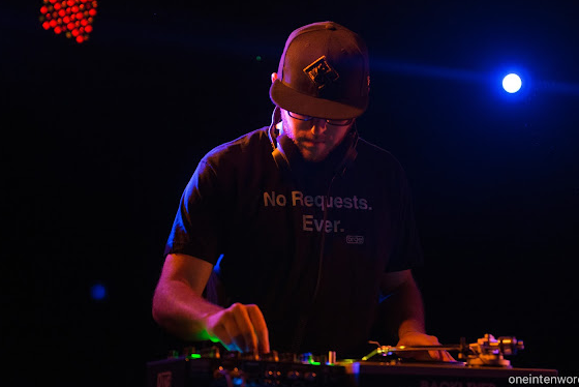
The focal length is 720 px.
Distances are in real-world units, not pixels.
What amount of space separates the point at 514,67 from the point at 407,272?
2.65 metres

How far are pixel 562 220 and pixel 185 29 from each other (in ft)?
9.90

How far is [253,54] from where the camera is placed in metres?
4.78

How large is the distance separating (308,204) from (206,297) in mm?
599

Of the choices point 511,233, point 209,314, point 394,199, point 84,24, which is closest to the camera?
point 209,314

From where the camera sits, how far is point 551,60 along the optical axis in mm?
5312

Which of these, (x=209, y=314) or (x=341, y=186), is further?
(x=341, y=186)

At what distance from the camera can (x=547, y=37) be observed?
529 cm

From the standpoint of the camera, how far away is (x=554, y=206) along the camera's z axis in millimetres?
5301

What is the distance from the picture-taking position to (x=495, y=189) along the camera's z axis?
5.31m

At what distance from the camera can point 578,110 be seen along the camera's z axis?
5.36m

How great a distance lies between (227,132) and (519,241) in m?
2.28

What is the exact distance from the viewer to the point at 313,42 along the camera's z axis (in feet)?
9.24

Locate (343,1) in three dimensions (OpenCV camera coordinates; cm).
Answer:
(37, -131, 495)

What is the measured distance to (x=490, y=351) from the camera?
2033 mm

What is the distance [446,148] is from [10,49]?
9.92 feet

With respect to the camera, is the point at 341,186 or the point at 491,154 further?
the point at 491,154

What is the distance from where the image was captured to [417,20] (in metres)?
5.16

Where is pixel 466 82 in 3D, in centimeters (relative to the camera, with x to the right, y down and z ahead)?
(130, -81, 527)

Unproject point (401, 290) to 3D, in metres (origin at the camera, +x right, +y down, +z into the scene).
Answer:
(0.49, 0.43, 3.18)

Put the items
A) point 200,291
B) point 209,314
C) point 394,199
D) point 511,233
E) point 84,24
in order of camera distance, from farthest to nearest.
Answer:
point 511,233
point 84,24
point 394,199
point 200,291
point 209,314

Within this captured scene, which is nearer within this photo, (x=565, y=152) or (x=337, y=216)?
(x=337, y=216)

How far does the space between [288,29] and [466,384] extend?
334 centimetres
